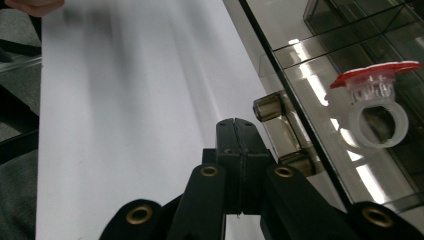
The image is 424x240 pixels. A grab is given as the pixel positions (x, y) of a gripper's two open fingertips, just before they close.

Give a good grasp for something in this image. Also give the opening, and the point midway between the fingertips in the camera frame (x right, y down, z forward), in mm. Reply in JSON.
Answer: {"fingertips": [[222, 178], [329, 106]], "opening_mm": 62, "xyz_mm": [31, 10, 101]}

